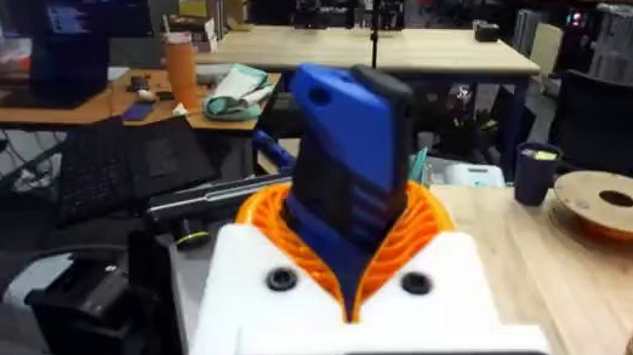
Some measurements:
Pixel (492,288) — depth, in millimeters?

632mm

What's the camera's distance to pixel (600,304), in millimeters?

604mm

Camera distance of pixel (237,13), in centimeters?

306.8cm

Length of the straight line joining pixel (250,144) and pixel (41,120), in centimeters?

69.0cm

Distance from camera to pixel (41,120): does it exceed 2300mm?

nope

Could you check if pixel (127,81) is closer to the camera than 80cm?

nope

